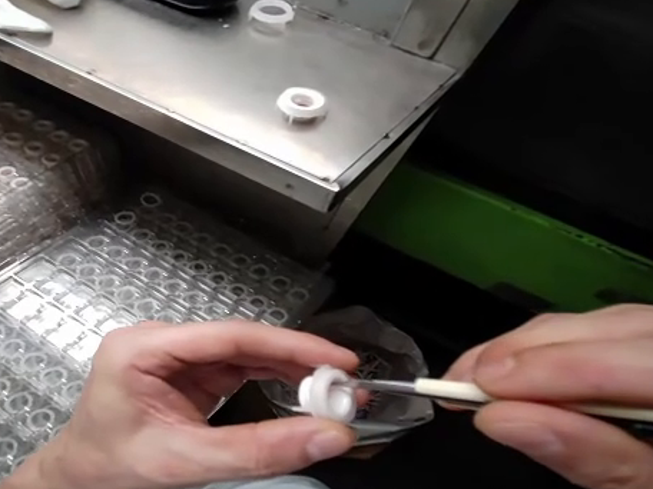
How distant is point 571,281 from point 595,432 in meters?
0.574

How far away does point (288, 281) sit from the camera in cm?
58.1

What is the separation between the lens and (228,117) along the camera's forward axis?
240 millimetres

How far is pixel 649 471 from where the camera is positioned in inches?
4.06

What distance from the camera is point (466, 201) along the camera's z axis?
582 millimetres

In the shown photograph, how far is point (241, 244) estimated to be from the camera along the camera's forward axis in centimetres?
58.9

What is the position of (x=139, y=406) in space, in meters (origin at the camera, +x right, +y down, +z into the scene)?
(-0.063, 0.072, 0.136)

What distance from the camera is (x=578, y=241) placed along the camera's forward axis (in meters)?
0.563

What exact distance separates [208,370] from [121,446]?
0.055m

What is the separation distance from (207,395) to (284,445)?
0.072 metres

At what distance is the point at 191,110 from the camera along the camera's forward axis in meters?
0.238

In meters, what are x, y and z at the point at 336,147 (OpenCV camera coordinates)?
(0.003, -0.066, 0.242)

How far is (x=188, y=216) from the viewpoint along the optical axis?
60.0 cm

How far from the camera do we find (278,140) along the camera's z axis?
23.7cm

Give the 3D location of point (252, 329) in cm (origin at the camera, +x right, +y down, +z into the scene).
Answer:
(-2.6, 3.9, 15.0)

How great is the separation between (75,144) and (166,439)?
522 mm

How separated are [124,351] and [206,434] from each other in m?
0.045
